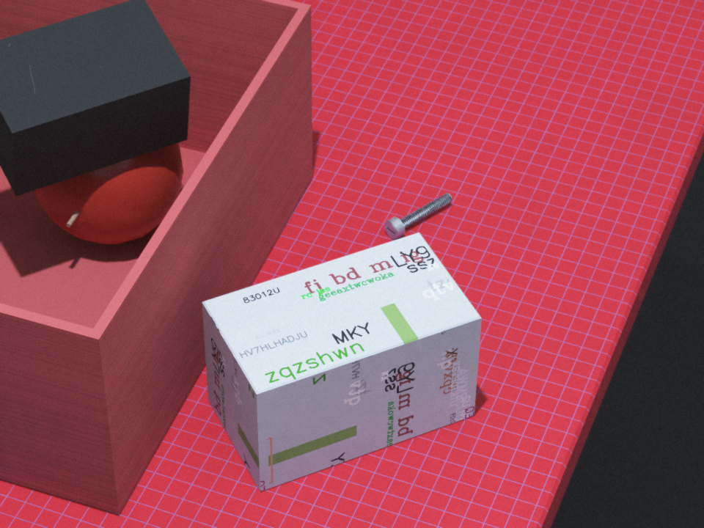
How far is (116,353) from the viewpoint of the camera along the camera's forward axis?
885mm

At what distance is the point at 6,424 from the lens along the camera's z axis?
92.5cm

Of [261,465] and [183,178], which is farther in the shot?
[183,178]

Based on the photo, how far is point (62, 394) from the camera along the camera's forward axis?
89.5 centimetres

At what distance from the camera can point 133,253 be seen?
3.504 ft

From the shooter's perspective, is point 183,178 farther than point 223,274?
Yes

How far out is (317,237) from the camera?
1085mm

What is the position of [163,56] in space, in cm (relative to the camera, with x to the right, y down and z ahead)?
(-9.4, -10.4, 98.7)

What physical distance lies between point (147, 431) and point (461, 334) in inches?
6.24

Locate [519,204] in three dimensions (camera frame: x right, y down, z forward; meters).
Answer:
(0.094, -0.033, 1.106)

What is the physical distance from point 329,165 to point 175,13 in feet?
0.43

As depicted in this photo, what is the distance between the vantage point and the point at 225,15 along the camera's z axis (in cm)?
105.4

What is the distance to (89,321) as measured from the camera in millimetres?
1030

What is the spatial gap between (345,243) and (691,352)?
1.21 meters

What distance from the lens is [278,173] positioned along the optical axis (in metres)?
1.05

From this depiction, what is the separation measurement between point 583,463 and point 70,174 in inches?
47.37

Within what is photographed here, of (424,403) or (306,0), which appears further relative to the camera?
(306,0)
